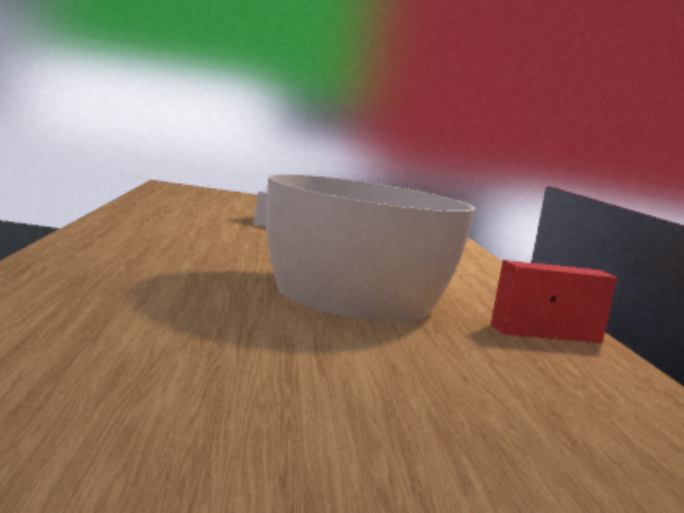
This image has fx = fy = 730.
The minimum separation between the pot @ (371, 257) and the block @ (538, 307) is 4 centimeters.
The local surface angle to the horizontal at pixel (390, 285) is 73°.
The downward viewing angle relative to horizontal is 11°.
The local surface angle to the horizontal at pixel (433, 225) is 87°.
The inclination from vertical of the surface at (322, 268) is 16°.
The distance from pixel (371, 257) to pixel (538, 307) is 20 centimeters.
